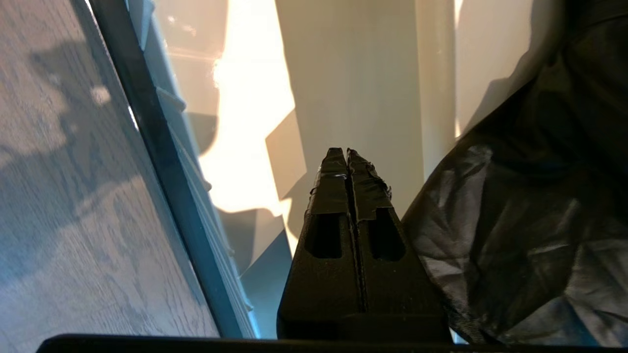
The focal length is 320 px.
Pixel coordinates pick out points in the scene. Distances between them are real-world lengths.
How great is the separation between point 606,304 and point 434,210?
0.05m

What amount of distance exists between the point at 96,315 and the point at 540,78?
595mm

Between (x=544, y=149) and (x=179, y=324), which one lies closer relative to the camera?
(x=544, y=149)

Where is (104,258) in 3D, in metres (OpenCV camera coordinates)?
(-0.306, 0.117, 0.451)

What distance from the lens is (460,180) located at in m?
0.11

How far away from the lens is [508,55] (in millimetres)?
116

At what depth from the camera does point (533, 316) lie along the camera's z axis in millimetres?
88

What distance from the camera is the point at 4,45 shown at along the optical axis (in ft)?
1.13

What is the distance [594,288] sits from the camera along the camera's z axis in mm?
86

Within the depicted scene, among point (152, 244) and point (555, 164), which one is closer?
point (555, 164)

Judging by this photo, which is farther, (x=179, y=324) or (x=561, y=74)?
(x=179, y=324)

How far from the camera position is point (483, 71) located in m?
0.11

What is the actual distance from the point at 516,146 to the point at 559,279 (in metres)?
0.05

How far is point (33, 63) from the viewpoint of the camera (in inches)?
14.11

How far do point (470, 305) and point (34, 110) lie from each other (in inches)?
19.12

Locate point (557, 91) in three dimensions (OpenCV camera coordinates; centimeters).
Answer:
(8.1, -2.9, 10.5)

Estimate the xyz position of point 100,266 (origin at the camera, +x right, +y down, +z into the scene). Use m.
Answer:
(-0.313, 0.129, 0.452)

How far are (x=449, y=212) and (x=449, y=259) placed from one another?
0.02m

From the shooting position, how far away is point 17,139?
0.37m

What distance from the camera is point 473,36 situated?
4.25 inches

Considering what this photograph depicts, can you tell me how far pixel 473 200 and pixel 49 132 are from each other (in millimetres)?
474
